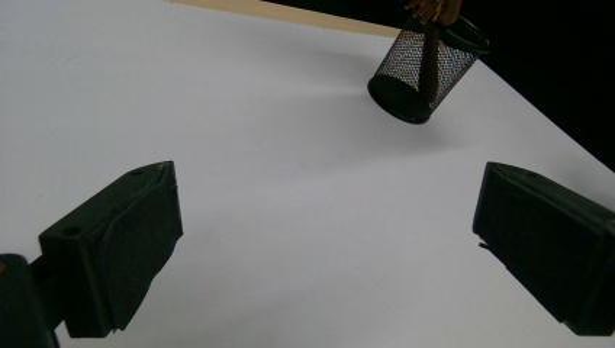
The estimated depth of the point at [485, 229] from the camera is 9.0 cm.
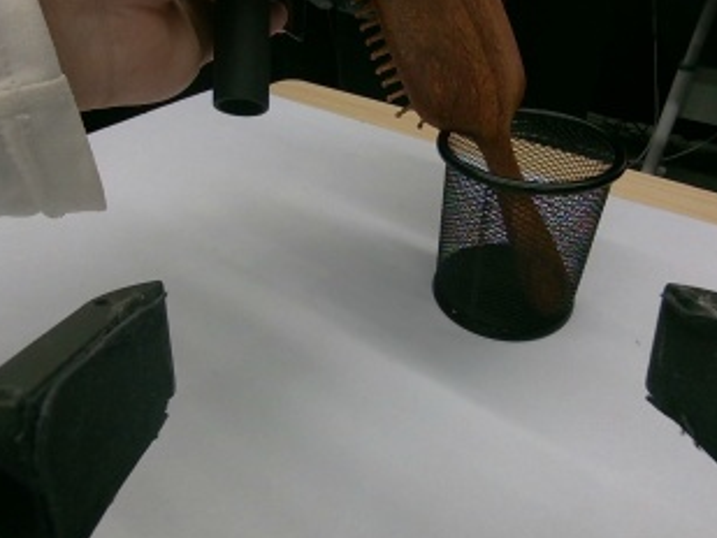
The estimated depth of the cup seen at [520, 223] from the camera is 22.9 cm.
